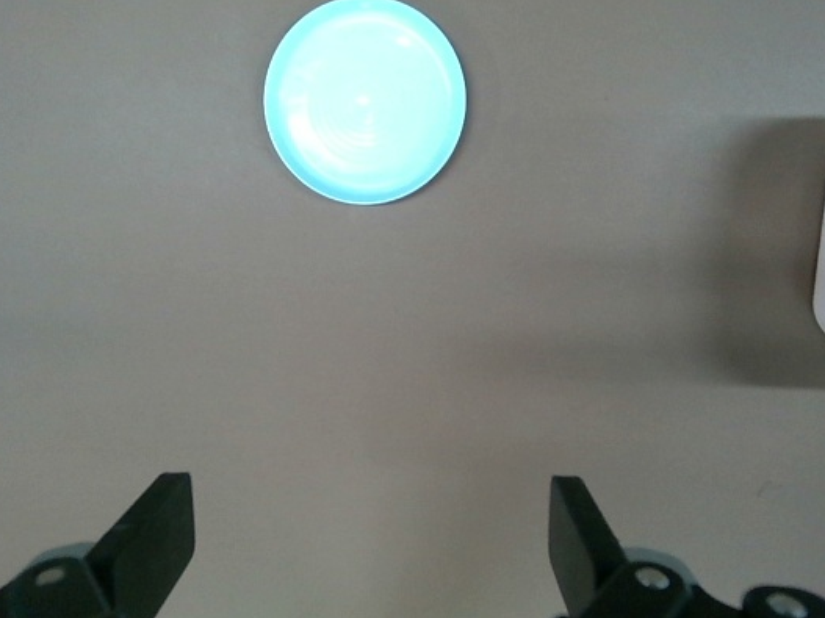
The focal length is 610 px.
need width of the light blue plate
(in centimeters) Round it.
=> 19
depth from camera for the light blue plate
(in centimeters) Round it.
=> 56
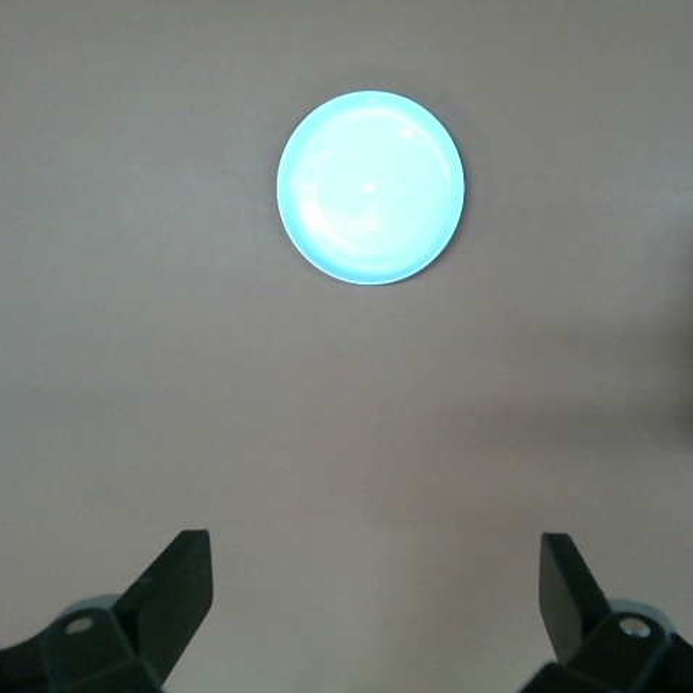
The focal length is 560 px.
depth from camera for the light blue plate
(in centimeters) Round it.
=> 56
